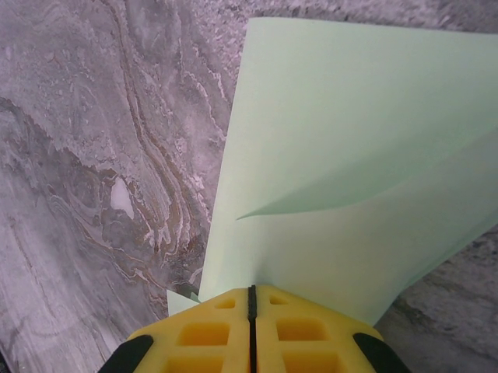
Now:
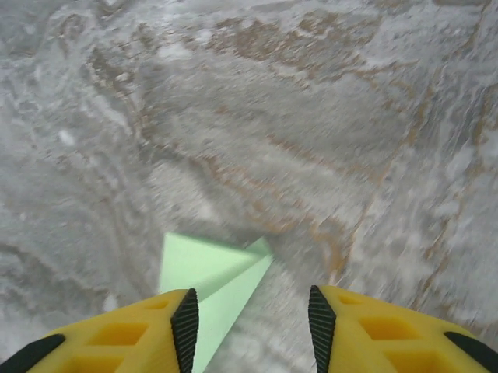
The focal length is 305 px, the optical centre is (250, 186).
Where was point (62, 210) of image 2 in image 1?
[46, 31]
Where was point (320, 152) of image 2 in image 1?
out of view
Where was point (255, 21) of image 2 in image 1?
out of view
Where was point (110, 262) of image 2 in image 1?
[116, 120]
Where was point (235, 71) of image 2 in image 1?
out of view
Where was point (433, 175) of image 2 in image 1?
out of view
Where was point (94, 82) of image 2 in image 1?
out of view
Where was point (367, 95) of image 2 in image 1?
out of view
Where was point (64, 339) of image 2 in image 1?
on the gripper
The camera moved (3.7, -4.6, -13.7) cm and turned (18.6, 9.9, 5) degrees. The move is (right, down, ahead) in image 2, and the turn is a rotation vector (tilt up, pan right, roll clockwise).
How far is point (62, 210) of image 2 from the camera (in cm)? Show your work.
In image 1: (46, 31)
Lens distortion: small
With the camera's turn undone = (46, 31) rotated by (-18.6, -9.9, -5) degrees = (-24, 149)
Disparity in x = -24 - 62 = -86 px
Pixels from centre = -24 - 250 = -274 px
Depth = (focal length × move right - pixels from centre × move ahead) / disparity = (305 × 3.7 - (-274) × (-13.7)) / (-86) = (1128.5 - 3753.8) / (-86) = -2625.3 / (-86) = 30.5 cm
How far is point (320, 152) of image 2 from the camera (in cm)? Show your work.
In image 1: out of view, so can't triangulate
Depth by eye ≈ 18.1 cm
